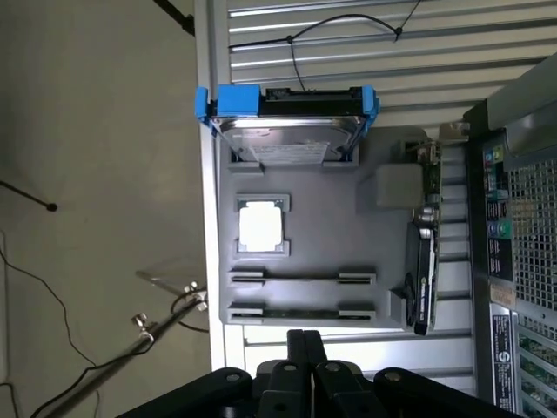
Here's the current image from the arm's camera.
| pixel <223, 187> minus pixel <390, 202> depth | 14.7 centimetres |
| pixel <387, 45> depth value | 36.8 centimetres |
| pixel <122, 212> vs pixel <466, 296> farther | pixel <122, 212> |
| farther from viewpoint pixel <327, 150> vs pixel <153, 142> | pixel <153, 142> |
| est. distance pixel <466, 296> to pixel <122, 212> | 119.5 centimetres |
